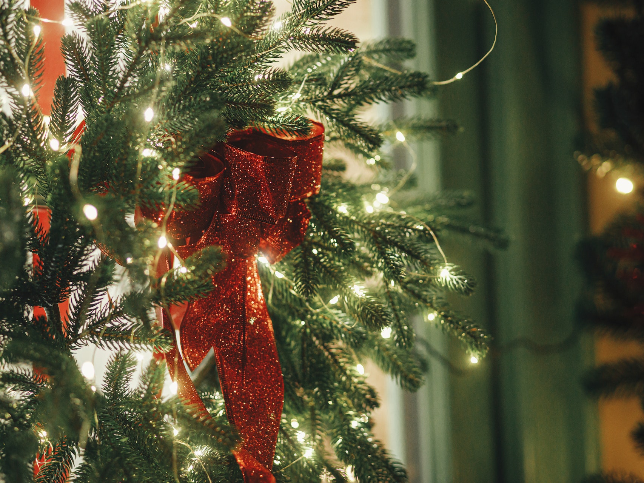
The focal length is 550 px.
| measured depth of the bow loop at x=258, y=181 | 47.3 centimeters |
| viewer distance to point x=238, y=256 | 48.9 centimeters |
| distant one of point x=244, y=333, point x=12, y=321 | point x=244, y=333 |
| point x=12, y=321 distance from the evergreen fir branch at x=323, y=40 | 33.5 centimeters |
| lens-to-evergreen fir branch at x=323, y=40 distance | 47.8 centimeters |
